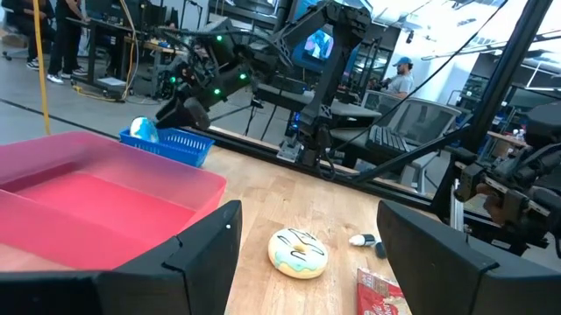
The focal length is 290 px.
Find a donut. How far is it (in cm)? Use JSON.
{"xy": [296, 250], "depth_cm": 37.3}
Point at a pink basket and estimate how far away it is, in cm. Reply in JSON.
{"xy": [100, 198], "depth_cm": 40.3}
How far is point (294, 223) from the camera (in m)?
0.49
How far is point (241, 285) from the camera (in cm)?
32.6
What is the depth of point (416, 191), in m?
0.81
